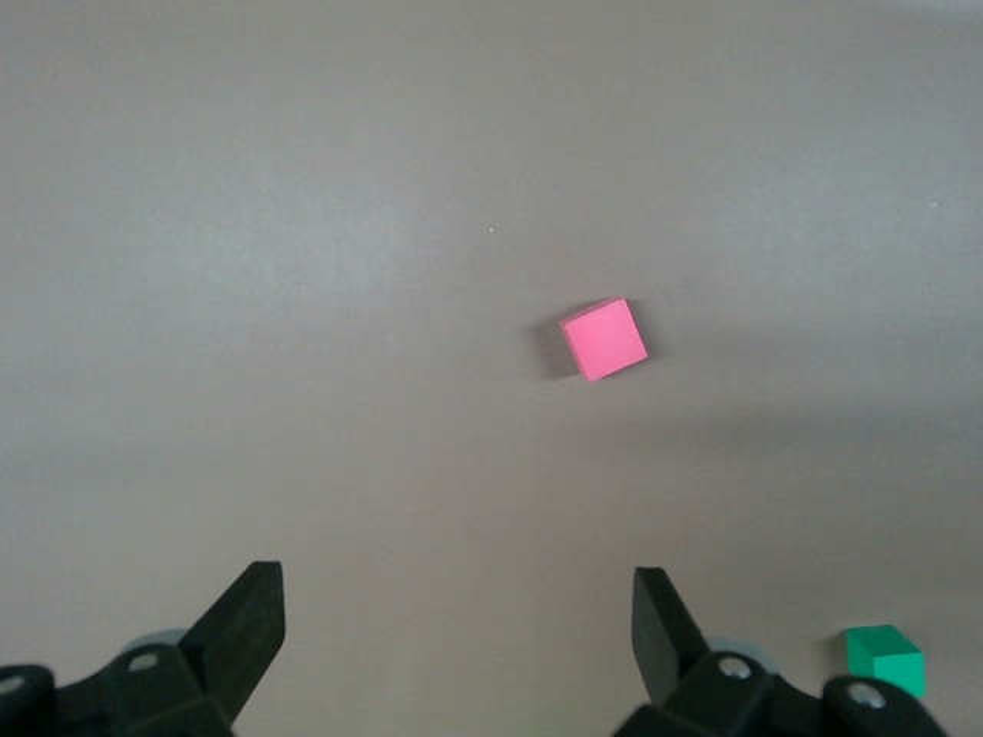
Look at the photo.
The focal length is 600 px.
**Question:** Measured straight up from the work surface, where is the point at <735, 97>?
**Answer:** Measured up from the work surface, the point at <735, 97> is at 0.0 inches.

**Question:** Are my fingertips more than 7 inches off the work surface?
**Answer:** Yes

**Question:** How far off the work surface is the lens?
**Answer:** The lens's height over the work surface is 23.8 inches.

